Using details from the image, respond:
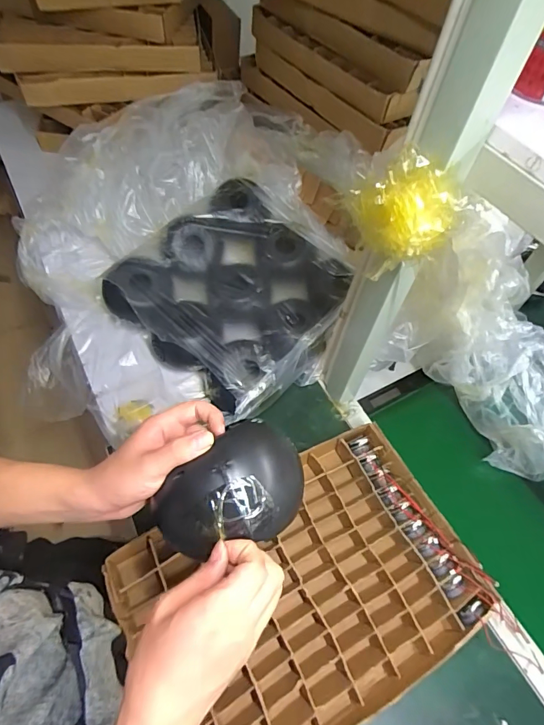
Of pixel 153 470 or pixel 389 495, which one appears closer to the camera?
pixel 153 470

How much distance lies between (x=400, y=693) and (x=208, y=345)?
550 mm

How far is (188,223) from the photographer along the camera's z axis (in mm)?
792

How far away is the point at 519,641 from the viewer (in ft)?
1.912

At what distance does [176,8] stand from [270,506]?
1167mm

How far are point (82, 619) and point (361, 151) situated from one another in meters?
0.899

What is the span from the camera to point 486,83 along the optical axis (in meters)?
0.317

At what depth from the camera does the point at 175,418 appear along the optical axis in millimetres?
354

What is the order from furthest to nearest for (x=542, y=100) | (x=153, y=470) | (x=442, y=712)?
(x=442, y=712) > (x=542, y=100) > (x=153, y=470)

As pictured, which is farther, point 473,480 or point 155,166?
point 155,166

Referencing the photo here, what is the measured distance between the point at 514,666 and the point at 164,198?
100.4 centimetres

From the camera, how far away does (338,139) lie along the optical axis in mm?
881

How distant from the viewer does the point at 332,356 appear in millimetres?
765

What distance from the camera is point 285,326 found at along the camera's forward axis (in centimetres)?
73.4

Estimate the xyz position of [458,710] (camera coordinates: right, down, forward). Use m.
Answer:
(0.245, 0.455, 0.540)

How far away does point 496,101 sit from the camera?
1.110ft

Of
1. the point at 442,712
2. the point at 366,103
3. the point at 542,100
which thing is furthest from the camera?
the point at 366,103

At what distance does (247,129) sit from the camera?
937 mm

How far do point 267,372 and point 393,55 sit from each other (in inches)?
25.19

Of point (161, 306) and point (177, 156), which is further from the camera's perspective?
point (177, 156)

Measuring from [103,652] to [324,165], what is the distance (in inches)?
37.46

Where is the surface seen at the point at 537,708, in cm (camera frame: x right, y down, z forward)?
(34.9, 45.5, 54.2)

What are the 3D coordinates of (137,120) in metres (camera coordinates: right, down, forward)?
(-0.287, -0.517, 0.867)
